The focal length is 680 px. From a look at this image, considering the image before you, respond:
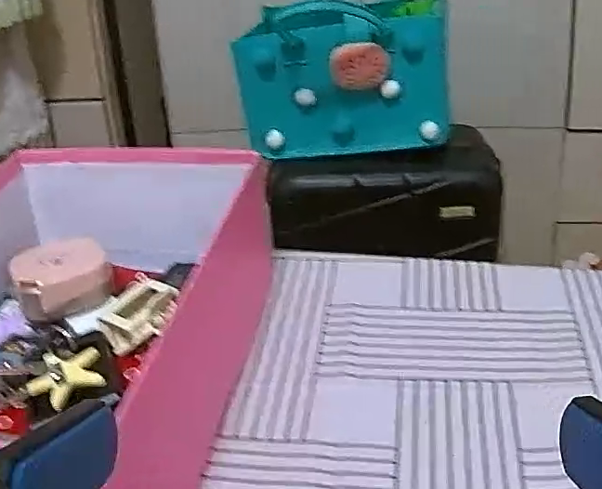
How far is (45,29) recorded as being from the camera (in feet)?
4.257

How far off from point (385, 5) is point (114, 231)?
2.256 ft

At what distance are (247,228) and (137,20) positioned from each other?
1.145 metres

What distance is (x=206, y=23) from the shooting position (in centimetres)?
114.1

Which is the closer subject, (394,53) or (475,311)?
(475,311)

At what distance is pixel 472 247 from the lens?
1.048m

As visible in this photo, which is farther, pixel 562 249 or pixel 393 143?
pixel 562 249

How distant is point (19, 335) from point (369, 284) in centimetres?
26.8

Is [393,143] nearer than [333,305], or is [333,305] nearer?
[333,305]

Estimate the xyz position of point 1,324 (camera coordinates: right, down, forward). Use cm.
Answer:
(-22.1, 5.8, 47.5)

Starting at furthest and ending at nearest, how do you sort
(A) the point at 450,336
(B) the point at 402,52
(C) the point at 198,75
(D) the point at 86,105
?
(D) the point at 86,105 → (C) the point at 198,75 → (B) the point at 402,52 → (A) the point at 450,336

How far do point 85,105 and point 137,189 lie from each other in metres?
0.942

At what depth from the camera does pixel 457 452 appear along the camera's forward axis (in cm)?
38.9

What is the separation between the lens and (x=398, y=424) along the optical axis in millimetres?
414

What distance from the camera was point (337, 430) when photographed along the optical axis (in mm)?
413

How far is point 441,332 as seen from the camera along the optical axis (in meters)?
0.486

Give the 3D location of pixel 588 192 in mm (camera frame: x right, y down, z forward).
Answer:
(536, -98, 1219)

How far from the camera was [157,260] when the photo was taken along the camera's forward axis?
550 mm

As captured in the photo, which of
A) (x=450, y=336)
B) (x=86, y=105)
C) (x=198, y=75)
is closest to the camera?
(x=450, y=336)

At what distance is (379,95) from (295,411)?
0.659m

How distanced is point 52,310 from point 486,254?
29.53 inches

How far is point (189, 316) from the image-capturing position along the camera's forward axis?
1.146 ft

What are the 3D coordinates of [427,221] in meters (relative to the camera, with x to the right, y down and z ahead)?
(0.189, -0.034, 1.028)
